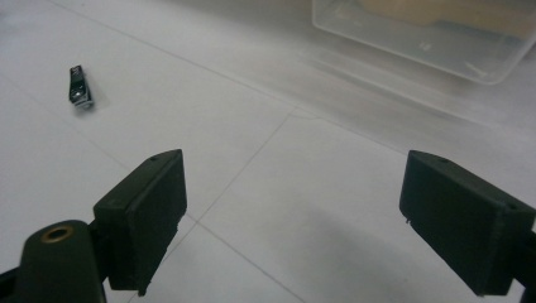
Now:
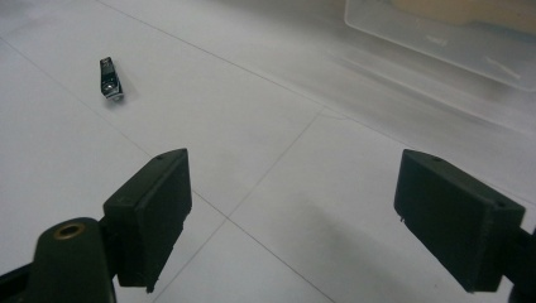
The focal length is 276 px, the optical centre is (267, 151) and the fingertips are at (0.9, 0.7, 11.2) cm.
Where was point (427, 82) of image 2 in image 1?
[396, 80]
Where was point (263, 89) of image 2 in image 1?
[235, 91]
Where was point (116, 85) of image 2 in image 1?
[85, 92]
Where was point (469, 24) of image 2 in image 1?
[434, 24]
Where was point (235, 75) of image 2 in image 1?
[207, 79]
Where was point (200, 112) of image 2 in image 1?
[171, 117]
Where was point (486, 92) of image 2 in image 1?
[451, 88]
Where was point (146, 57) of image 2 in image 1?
[117, 64]
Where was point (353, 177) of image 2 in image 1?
[325, 175]
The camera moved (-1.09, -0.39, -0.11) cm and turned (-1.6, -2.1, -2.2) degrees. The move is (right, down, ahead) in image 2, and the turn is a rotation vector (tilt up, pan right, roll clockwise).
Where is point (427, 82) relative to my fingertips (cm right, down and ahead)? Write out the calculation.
In image 1: (396, 80)
Lens distortion: small
With the camera's turn undone = (396, 80) rotated by (1.6, 2.1, 2.2) degrees = (412, 76)
Disparity in x = 412 − 427 = -15 px
Pixels from centre = 412 − 267 = 145 px
Depth = (focal length × move right − pixels from centre × move ahead) ÷ disparity = (276 × (-1.09) − 145 × (-0.11)) ÷ (-15) = (-300.84 − (-15.95)) ÷ (-15) = -284.89 ÷ (-15) = 19.0 cm
Right of the camera ≈ 11.2 cm
Down from the camera ≈ -4.8 cm
Offset = (right, down, depth) − fingertips = (11.2, -4.8, 19.0) − (0.9, 0.7, 11.2) = (10.3, -5.5, 7.8) cm
Is that point where the fingertips would close? no
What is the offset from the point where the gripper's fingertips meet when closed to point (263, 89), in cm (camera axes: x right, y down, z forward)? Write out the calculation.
In image 1: (235, 91)
Lens distortion: small
With the camera's turn undone = (235, 91) rotated by (1.6, 2.1, 2.2) degrees = (248, 82)
Disparity in x = 248 − 263 = -15 px
Pixels from centre = 248 − 267 = -19 px
Depth = (focal length × move right − pixels from centre × move ahead) ÷ disparity = (276 × (-1.09) − (-19) × (-0.11)) ÷ (-15) = (-300.84 − 2.09) ÷ (-15) = -302.93 ÷ (-15) = 20.2 cm
Right of the camera = (x − centre x) × depth ÷ focal length = (263 − 267) × 20.2 ÷ 276 = -0.3 cm
Down from the camera = (y − centre y) × depth ÷ focal length = (89 − 151) × 20.2 ÷ 276 = -4.5 cm
Offset = (right, down, depth) − fingertips = (-0.3, -4.5, 20.2) − (0.9, 0.7, 11.2) = (-1.2, -5.2, 9.0) cm
Is that point where the fingertips would close? no
